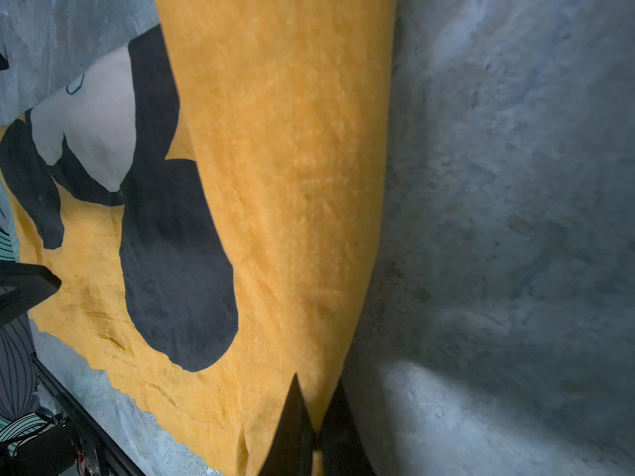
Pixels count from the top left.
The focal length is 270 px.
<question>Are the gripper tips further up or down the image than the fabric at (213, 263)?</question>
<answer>Down.</answer>
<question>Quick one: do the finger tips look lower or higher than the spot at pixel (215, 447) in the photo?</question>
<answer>Higher.</answer>
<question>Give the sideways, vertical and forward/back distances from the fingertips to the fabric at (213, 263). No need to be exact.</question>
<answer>Left 49 mm / up 15 mm / forward 54 mm.</answer>
